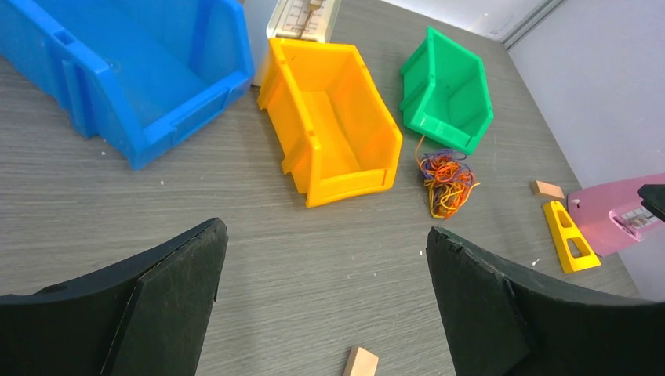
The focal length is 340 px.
- Which image direction, left or right, takes a centred tool toward the blue bin @ 139,63?
= left
- To get the blue bin @ 139,63 out of the picture by the shortest sideways route, do I slide it left or right?
= left
